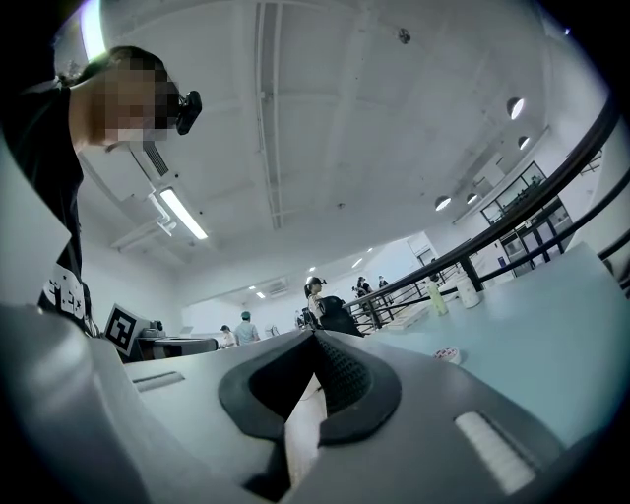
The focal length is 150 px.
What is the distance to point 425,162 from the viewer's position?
3225 mm

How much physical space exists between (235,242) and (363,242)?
337.1cm

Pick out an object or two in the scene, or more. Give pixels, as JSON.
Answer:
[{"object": "tape", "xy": [448, 354]}]

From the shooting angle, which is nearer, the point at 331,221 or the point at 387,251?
the point at 331,221

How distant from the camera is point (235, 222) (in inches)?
120.32

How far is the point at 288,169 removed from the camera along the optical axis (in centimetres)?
256.8

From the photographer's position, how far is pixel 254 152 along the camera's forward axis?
6.146 feet

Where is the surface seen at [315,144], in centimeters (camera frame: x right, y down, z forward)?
(1.3, -196.2, 227.9)

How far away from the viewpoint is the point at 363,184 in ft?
11.875

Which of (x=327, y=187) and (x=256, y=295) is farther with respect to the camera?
(x=256, y=295)

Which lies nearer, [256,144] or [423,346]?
[423,346]

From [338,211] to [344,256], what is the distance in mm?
1319

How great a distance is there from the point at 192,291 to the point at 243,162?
10.254 ft

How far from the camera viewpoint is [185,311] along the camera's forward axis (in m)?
2.821

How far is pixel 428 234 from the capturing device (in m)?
4.613

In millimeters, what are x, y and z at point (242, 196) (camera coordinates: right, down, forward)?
(-1371, -1115, 2563)

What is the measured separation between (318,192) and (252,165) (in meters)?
1.709

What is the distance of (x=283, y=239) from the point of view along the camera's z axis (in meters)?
3.674
